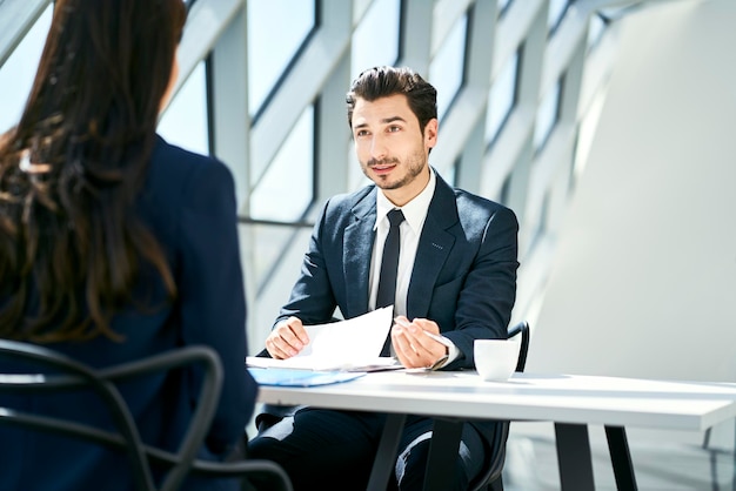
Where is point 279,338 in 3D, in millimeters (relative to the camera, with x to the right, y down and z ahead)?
(-211, 222, 2178)

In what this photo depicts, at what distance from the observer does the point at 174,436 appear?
1.22 metres

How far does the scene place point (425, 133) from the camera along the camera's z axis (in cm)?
269

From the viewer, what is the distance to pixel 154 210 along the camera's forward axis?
1.18 metres

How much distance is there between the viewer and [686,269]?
7.69 metres

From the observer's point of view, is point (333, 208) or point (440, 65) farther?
point (440, 65)

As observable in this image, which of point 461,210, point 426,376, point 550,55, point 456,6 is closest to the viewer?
point 426,376

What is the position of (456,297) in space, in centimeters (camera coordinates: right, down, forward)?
(23, 14, 238)

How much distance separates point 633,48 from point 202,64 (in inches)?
189

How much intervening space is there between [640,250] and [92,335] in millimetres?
7373

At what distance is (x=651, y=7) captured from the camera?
334 inches

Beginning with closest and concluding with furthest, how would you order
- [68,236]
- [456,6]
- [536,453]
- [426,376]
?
[68,236], [426,376], [536,453], [456,6]

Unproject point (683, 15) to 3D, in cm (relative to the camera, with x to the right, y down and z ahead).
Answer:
(280, -204, 813)

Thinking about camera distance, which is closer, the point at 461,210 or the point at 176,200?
the point at 176,200

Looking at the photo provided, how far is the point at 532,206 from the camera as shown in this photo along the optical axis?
30.9ft

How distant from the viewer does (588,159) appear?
889 centimetres

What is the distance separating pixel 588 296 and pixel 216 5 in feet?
15.4

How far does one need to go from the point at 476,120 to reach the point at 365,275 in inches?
226

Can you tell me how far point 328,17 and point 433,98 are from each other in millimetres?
3621

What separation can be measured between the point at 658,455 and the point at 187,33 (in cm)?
359

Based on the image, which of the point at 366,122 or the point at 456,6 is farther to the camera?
the point at 456,6

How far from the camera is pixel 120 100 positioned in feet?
3.84

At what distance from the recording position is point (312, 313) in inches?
100
